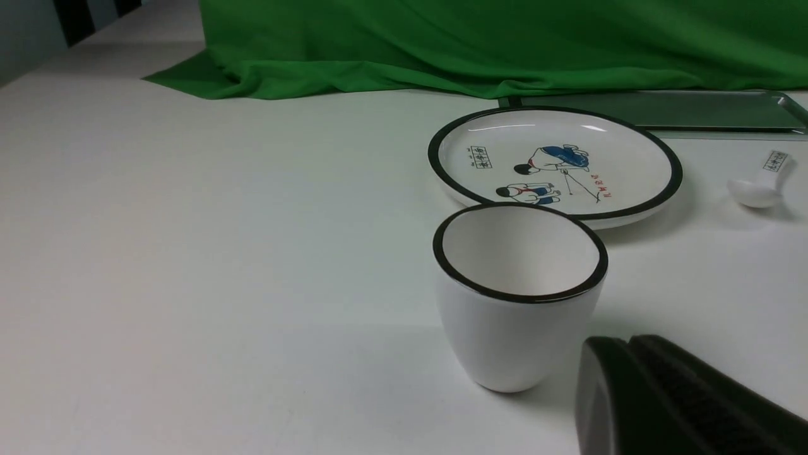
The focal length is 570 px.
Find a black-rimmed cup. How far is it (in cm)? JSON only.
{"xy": [514, 315], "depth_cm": 23.0}
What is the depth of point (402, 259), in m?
0.38
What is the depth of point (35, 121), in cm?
57.8
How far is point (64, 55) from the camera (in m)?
0.75
